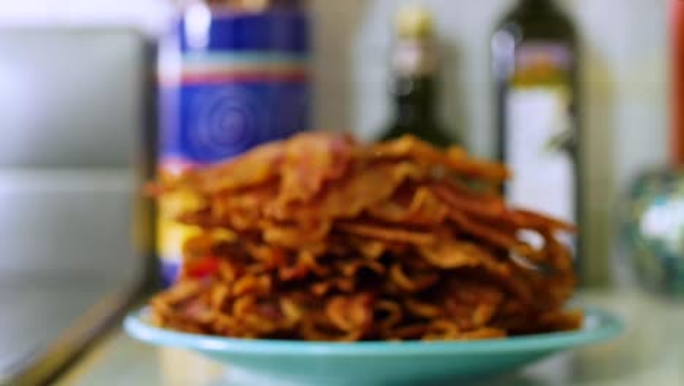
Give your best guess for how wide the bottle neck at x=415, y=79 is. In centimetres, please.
3

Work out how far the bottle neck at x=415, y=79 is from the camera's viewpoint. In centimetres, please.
131

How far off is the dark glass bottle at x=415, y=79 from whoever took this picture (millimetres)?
1311

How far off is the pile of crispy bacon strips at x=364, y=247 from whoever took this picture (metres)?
0.91

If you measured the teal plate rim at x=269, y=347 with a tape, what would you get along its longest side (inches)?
11

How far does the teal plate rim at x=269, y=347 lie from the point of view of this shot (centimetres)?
88

